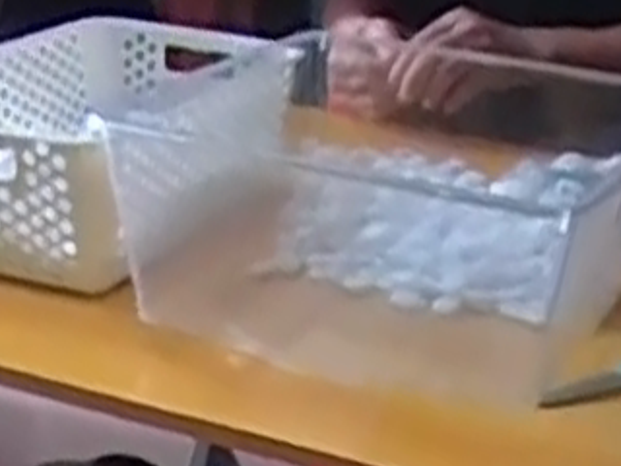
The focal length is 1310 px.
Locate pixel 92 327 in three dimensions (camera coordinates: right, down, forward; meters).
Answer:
(-0.136, 0.059, 0.828)

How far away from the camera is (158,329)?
0.81 m

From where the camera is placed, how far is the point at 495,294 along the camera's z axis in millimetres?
920

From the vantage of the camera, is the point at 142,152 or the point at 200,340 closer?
the point at 200,340

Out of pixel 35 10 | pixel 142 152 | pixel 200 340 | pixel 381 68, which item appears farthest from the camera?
pixel 35 10

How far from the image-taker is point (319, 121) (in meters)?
1.21

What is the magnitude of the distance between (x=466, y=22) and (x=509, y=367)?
0.45m

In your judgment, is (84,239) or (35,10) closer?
(84,239)

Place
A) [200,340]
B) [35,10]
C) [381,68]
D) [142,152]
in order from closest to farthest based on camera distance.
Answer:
[200,340]
[142,152]
[381,68]
[35,10]

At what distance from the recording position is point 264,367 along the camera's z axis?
76.4cm

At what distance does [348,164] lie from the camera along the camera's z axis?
0.98 meters

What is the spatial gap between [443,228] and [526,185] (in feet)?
0.28

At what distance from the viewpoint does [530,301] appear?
2.993 ft

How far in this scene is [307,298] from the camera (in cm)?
88.5

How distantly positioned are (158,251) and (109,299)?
1.84 inches

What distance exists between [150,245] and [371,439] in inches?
8.31

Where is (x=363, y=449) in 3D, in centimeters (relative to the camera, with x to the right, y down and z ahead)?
(2.9, 11.7, 70.2)

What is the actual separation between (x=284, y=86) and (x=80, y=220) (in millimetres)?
244

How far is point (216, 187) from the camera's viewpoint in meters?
0.93

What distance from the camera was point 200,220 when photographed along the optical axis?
898mm

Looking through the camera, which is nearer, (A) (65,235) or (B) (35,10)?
(A) (65,235)

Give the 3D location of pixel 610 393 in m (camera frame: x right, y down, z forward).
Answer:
(0.179, 0.096, 0.769)

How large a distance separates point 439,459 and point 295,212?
30.2 centimetres
